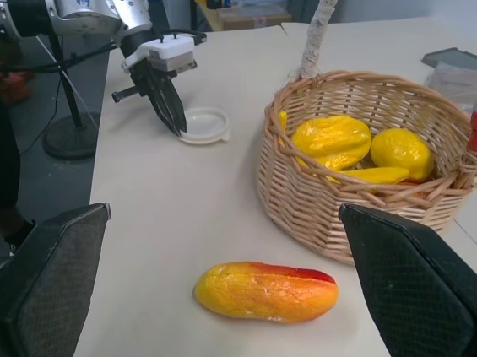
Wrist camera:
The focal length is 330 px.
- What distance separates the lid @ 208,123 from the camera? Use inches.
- Its depth is about 18.8 in.
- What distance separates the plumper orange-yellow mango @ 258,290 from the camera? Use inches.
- Its depth is about 9.9 in.
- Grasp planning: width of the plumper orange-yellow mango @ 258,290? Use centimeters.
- Around 4.1 cm, I'd say.
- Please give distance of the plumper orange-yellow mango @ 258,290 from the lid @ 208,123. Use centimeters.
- It comes to 28.5 cm.
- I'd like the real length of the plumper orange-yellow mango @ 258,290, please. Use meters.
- It's 0.107 m long.
